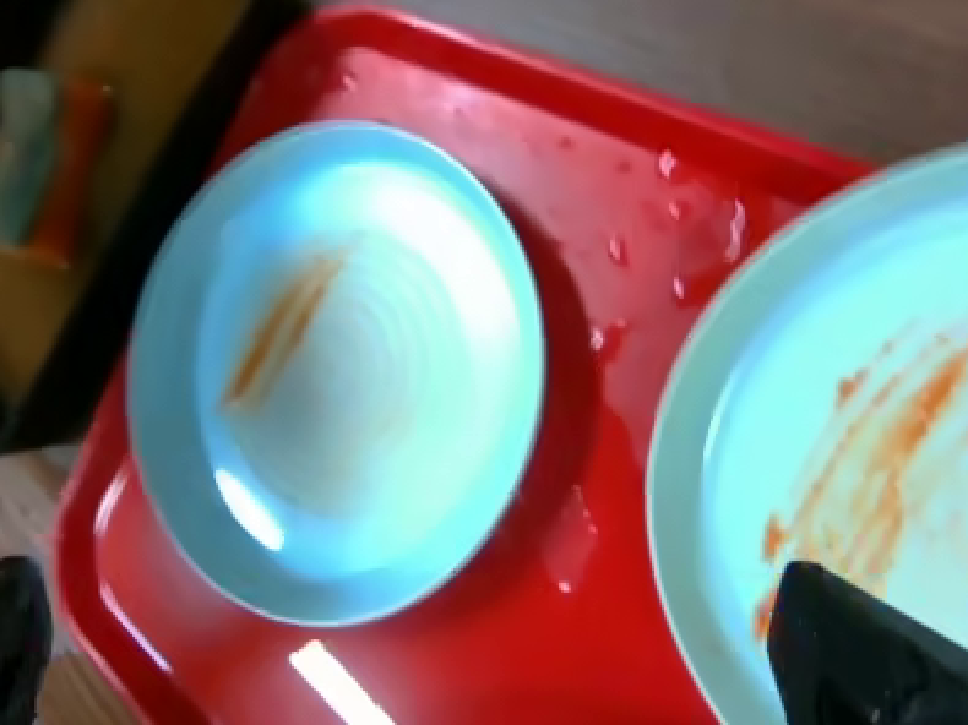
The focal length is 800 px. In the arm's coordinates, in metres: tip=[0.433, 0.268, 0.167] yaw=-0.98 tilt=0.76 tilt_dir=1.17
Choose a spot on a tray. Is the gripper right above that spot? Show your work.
Tray: pixel (613, 581)
Going straight down, the gripper lands at: (657, 515)
Offset right in the picture ≈ -0.019 m
Offset up in the picture ≈ -0.022 m
Picture right, in the arm's axes = (cos(yaw), sin(yaw)) = (cos(-0.98), sin(-0.98)) = (0.557, -0.830)
Picture up, in the arm's axes = (-sin(yaw), cos(yaw)) = (0.830, 0.557)
Move = offset right × picture right + offset up × picture up = -0.019 × (0.557, -0.830) + (-0.022) × (0.830, 0.557) = (-0.029, 0.004) m
Target = tip + move = (0.433, 0.268) + (-0.029, 0.004) = (0.404, 0.272) m
Length of the move = √((-0.029)² + 0.004²) = 0.029 m
Lined up (within 0.02 m)? 0.029 ≥ 0.02, so no
